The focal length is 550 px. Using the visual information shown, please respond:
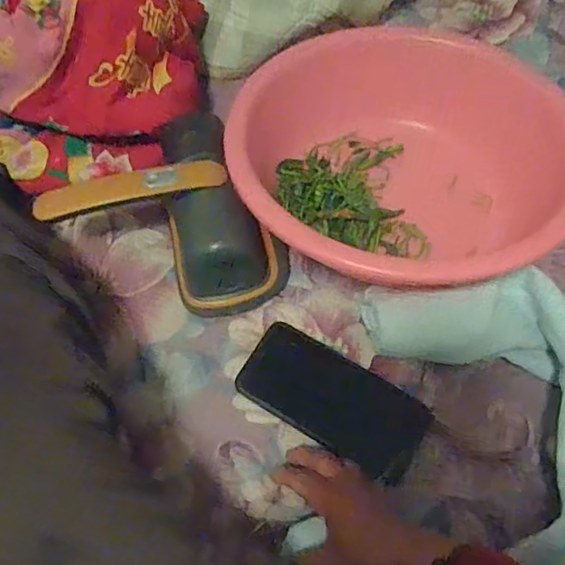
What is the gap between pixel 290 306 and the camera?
1.789 feet

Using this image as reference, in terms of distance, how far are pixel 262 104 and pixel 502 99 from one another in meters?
0.249

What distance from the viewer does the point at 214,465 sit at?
0.468 m

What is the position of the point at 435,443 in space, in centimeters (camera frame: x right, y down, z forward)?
(13.6, 14.4, 49.3)

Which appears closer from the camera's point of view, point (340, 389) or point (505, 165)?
point (340, 389)

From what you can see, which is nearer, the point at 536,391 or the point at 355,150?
the point at 536,391

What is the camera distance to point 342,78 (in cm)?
60.9

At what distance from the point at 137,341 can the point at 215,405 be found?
97 mm

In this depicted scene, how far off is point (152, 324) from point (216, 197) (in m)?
0.136

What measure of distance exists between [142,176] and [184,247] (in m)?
0.076

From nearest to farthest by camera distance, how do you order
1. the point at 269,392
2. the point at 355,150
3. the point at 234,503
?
the point at 234,503 < the point at 269,392 < the point at 355,150

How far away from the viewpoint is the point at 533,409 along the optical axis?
0.504 m

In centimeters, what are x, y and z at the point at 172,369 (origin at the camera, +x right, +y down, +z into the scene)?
(-10.2, 8.1, 51.5)

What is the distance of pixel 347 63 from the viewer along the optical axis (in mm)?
600

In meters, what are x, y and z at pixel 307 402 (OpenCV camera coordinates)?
(0.024, 0.111, 0.510)

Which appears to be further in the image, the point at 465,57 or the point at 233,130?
the point at 465,57

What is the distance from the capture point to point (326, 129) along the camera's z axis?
63.6cm

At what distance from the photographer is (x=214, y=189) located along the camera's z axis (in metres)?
0.519

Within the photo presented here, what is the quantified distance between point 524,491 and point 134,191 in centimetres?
42.9

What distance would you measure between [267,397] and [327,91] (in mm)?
340

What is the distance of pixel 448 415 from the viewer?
0.505 meters

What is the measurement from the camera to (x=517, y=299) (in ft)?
1.644

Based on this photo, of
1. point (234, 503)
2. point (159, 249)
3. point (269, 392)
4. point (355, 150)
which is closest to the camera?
point (234, 503)
